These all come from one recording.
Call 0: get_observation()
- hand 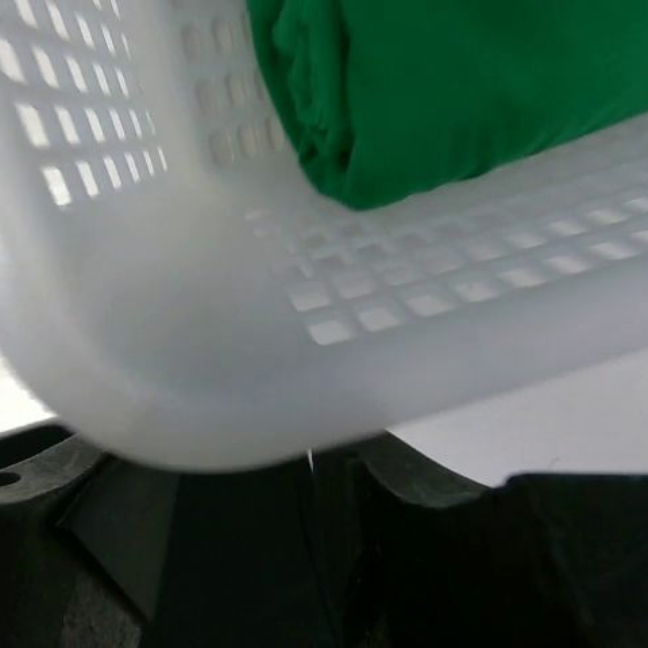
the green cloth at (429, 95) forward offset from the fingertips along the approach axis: 4.8 cm
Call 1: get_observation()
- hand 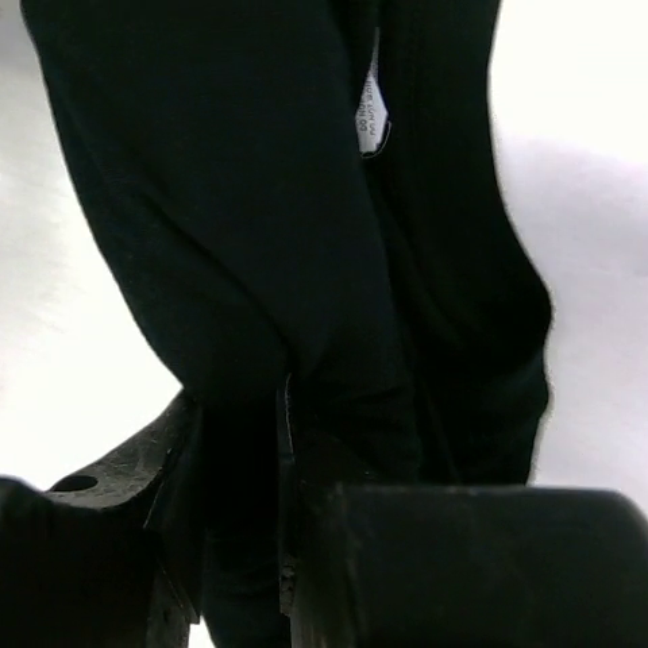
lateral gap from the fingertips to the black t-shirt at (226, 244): left: 0.3 cm
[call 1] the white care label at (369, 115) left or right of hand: right
